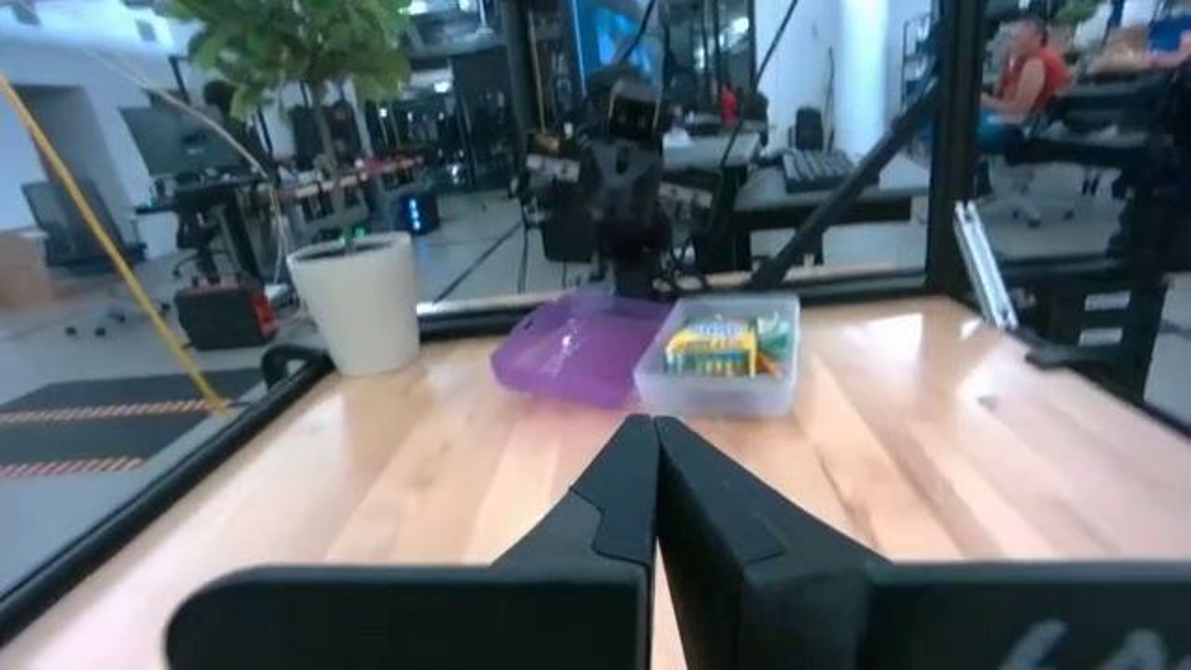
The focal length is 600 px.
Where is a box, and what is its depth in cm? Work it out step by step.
Pixel: (676, 393)
Endpoints: (644, 355), (797, 355)
Span in pixels = 797 - 644 = 153 px
True span ≈ 13.5 cm
Depth = focal length × true span / span in pixels = 600 × 13.5 / 153 = 52.9 cm
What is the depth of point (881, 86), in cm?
413.6
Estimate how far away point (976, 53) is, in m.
0.611
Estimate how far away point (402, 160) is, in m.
4.870
